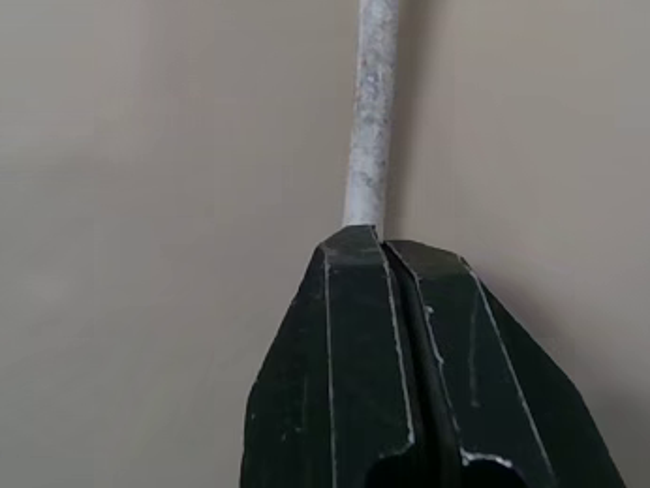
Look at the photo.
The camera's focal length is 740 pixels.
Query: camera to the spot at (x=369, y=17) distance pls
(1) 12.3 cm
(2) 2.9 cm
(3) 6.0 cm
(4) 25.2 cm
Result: (1)
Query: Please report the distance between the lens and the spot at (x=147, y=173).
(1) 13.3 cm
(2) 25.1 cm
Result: (1)
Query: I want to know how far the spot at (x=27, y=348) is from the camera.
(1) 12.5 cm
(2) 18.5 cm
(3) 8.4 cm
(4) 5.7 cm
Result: (1)
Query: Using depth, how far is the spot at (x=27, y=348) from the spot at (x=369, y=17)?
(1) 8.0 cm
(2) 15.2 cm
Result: (1)
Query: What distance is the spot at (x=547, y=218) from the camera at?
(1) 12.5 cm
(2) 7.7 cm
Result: (1)
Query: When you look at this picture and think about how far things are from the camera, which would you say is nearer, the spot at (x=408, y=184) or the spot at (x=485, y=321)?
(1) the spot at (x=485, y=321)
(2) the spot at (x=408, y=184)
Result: (1)
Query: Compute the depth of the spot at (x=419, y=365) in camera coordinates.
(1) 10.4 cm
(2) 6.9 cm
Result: (2)
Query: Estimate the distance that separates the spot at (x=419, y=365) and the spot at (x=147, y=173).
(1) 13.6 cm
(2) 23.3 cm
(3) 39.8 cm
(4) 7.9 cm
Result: (4)
